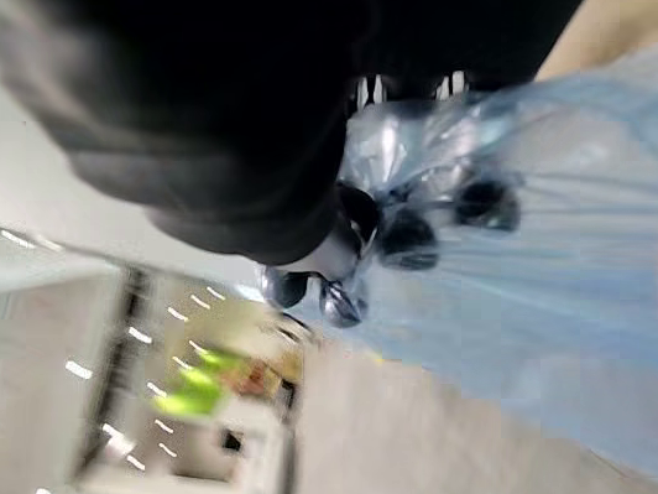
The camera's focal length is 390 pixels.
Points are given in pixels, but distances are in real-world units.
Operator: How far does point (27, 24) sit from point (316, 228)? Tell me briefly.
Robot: My estimate is 4.6 cm.
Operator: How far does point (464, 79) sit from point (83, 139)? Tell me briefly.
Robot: My estimate is 7.0 cm.
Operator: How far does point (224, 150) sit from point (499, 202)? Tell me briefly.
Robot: My estimate is 12.6 cm.
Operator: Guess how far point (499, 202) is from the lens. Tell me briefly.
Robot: Close to 14.9 cm.
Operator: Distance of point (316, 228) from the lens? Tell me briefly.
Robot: It's roughly 7.2 cm from the lens.
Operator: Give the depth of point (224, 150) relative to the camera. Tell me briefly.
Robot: It's about 4.9 cm away.
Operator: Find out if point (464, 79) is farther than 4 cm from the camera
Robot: Yes
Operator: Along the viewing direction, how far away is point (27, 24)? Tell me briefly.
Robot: Roughly 3.8 cm from the viewpoint.
